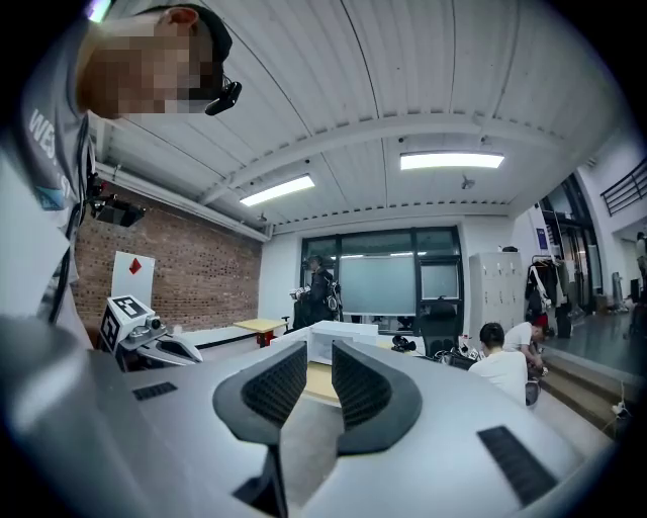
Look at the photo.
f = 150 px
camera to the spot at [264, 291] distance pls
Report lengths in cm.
385.2 cm
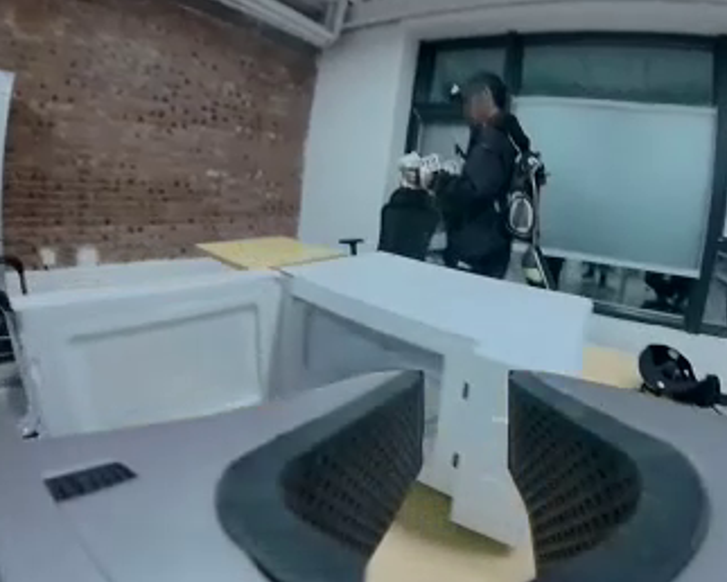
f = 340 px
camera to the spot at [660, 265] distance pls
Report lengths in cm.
189.2 cm
